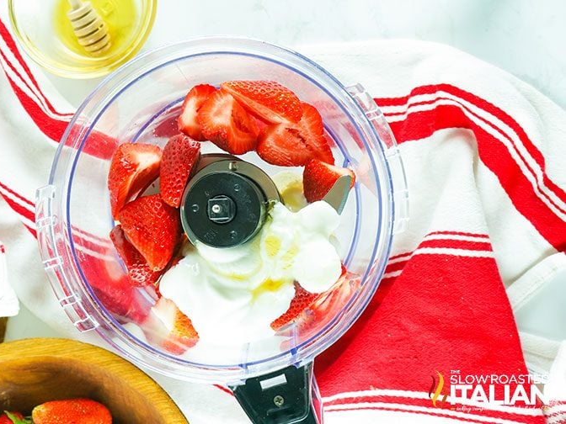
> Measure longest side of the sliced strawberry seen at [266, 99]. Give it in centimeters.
4.9
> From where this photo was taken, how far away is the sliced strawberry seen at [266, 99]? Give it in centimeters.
66.0
